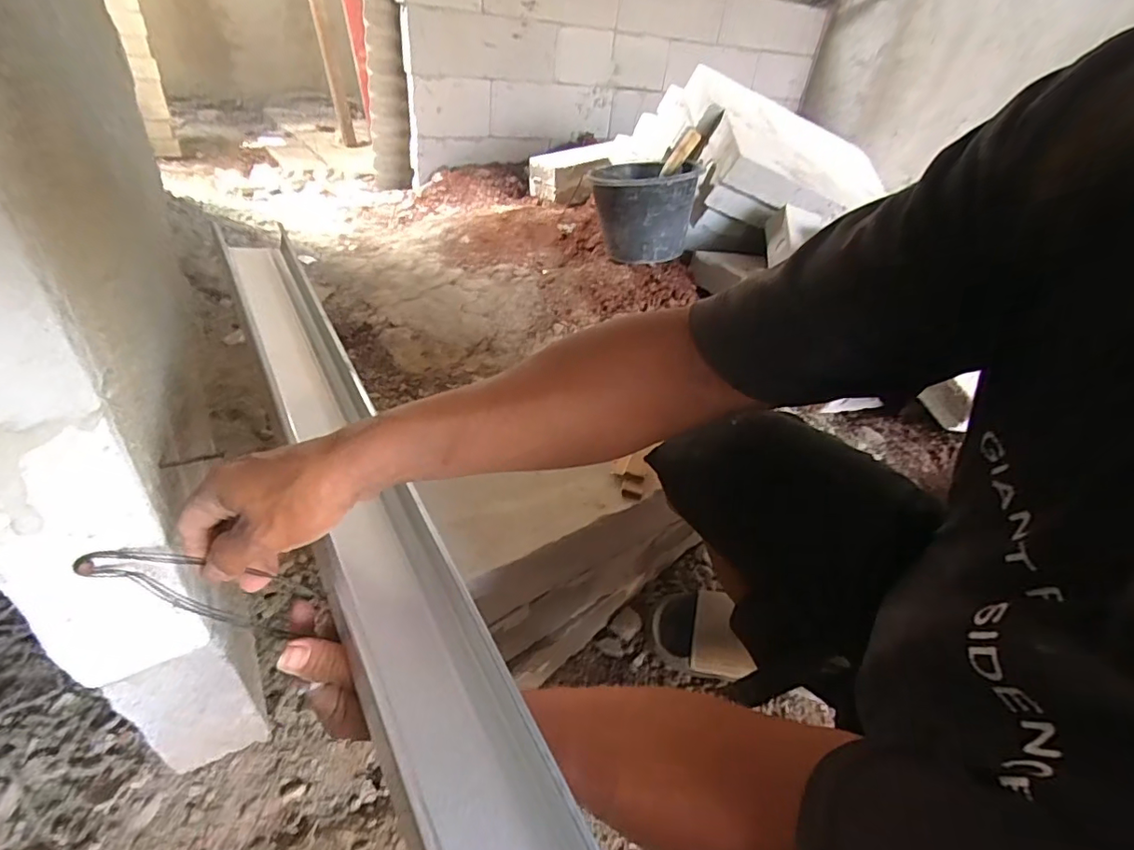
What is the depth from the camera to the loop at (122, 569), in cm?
32.4
